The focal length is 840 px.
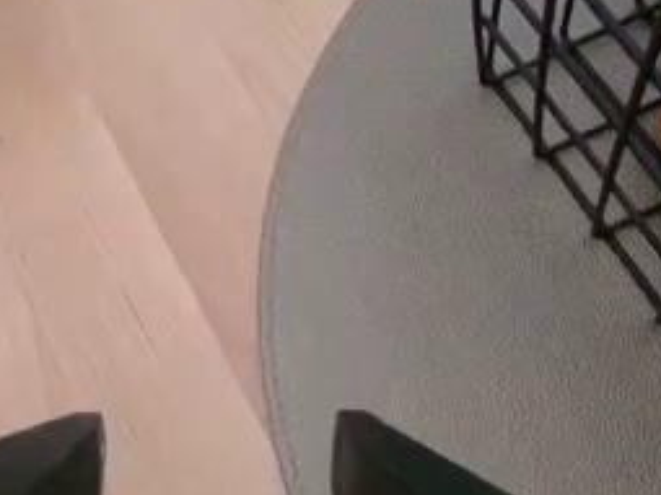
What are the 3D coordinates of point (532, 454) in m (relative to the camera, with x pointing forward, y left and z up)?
(0.240, -0.052, -0.056)

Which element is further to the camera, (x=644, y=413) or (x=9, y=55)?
(x=9, y=55)

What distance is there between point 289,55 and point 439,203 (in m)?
0.072

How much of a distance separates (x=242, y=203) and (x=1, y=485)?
0.659 feet

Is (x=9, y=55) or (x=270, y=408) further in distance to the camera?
(x=9, y=55)

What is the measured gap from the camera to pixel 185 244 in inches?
10.40

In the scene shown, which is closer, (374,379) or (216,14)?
(374,379)

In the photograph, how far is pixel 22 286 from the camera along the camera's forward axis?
25.7 centimetres

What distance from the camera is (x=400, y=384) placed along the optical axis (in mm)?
247

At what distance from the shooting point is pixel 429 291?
0.848 feet

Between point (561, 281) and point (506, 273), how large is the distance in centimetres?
1.5

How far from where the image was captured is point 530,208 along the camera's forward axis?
0.886ft

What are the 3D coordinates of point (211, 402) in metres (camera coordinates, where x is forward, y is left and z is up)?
(0.244, 0.034, -0.045)

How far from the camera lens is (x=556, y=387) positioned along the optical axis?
248mm

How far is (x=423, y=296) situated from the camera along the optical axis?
0.258 metres

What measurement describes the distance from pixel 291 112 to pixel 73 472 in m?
0.217

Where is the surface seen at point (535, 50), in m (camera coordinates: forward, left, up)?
(0.290, -0.061, 0.061)

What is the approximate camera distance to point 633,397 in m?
0.247

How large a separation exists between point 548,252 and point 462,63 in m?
0.069

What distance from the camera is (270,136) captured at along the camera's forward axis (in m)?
0.280

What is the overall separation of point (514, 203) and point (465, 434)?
0.236 feet
